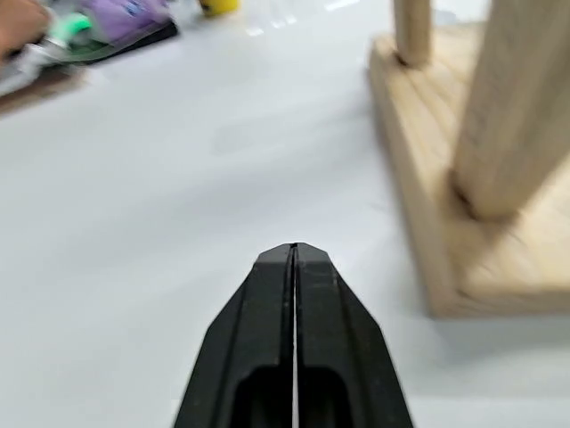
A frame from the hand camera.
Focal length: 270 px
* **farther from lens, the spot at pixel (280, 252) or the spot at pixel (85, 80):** The spot at pixel (85, 80)
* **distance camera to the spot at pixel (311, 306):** 6.4 cm
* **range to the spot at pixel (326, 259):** 7.8 cm
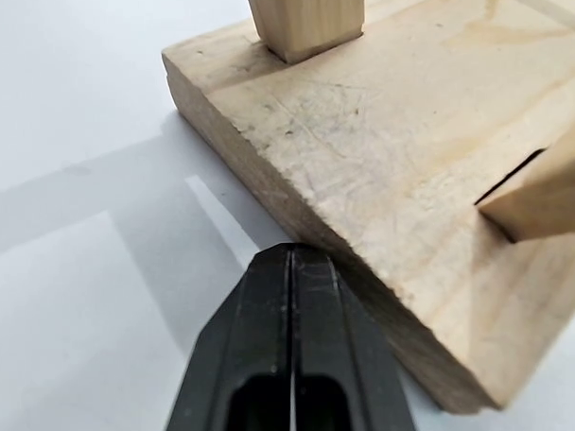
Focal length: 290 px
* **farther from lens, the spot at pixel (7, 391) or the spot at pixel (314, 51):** The spot at pixel (314, 51)
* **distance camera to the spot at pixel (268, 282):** 7.4 cm
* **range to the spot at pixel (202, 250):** 9.6 cm
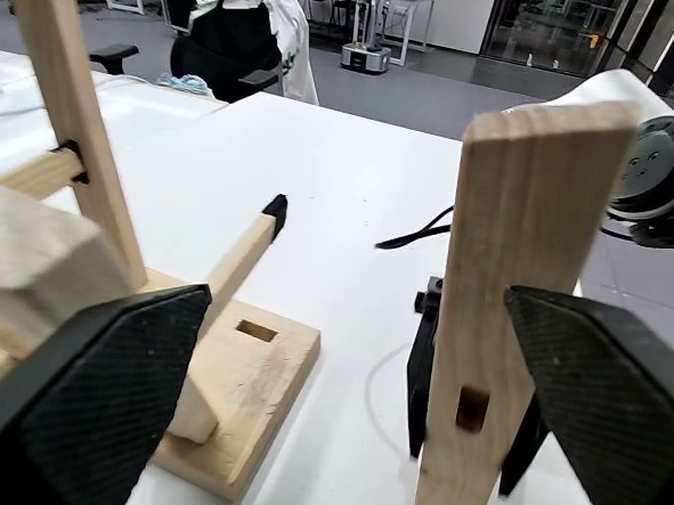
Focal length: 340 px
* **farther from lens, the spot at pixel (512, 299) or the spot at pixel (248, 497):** The spot at pixel (248, 497)
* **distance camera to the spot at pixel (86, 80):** 21.6 cm
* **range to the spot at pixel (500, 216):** 9.7 cm
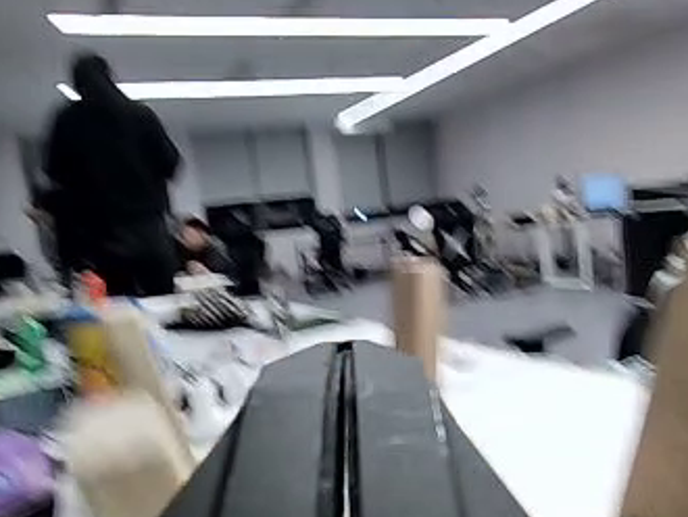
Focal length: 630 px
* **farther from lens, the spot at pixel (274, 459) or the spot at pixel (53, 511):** The spot at pixel (53, 511)
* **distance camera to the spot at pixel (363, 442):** 6.8 cm
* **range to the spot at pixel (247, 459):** 6.7 cm
